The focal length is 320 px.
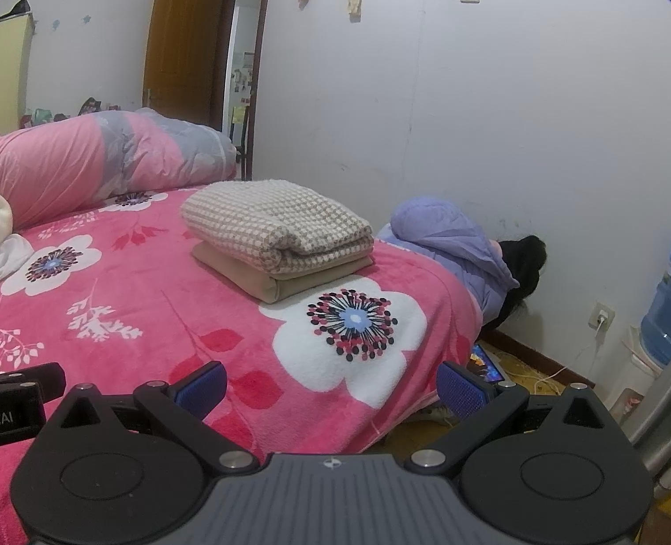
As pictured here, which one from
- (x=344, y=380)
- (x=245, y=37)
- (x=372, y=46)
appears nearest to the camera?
(x=344, y=380)

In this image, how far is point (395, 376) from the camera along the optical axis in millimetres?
413

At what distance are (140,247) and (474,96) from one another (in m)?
1.19

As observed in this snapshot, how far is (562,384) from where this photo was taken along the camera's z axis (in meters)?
0.99

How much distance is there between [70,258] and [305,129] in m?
1.46

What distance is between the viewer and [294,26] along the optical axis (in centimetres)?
156.6

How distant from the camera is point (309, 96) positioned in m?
1.62

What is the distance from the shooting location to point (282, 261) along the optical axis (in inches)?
16.87

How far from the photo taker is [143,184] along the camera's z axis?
0.89m

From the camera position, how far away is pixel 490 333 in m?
1.20

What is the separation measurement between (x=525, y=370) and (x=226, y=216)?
1164 millimetres

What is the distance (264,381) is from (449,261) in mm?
537

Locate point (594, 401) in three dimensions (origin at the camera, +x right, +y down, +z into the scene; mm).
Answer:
(74, 36, 67)

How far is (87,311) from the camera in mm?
375

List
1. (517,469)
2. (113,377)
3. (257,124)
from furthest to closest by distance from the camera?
(257,124)
(113,377)
(517,469)

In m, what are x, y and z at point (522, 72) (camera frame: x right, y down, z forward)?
(0.659, -0.717, 0.869)

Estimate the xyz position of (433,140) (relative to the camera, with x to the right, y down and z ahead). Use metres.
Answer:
(0.389, -0.527, 1.205)

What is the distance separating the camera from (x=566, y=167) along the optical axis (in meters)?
0.87

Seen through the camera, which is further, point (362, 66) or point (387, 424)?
point (362, 66)

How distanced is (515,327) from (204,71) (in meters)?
2.82

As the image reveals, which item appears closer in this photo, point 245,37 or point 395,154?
point 395,154

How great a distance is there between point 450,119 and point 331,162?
0.68m

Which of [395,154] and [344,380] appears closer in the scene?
[344,380]
